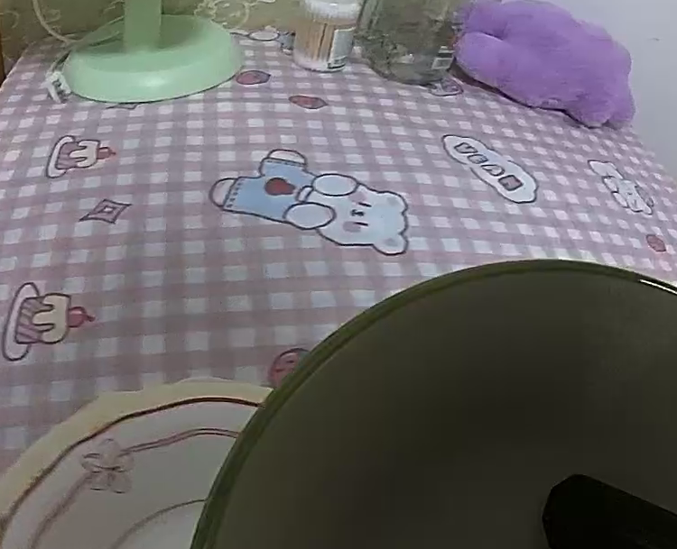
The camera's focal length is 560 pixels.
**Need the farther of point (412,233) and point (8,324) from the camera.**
point (412,233)

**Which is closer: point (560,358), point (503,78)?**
point (560,358)

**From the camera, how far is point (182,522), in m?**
about 0.194 m

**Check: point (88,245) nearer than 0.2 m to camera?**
no

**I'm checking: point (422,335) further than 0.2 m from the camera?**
no

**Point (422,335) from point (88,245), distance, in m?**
about 0.285 m

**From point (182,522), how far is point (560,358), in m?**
about 0.159 m

